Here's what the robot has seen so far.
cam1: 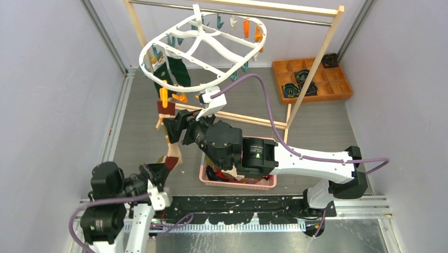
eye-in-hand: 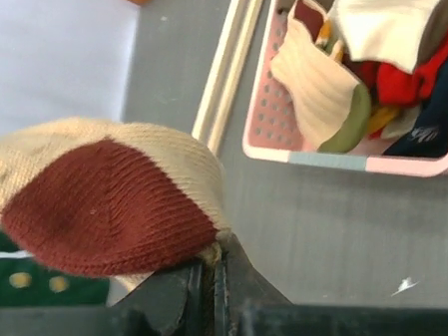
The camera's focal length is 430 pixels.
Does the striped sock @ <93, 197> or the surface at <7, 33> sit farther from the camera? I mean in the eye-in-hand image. the surface at <7, 33>
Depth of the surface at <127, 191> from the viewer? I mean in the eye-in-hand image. 4.6 inches
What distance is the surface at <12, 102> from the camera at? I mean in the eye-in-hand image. 29.5 inches
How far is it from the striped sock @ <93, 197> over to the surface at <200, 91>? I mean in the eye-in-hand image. 22.1 inches
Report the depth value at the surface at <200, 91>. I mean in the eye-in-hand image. 26.1 inches
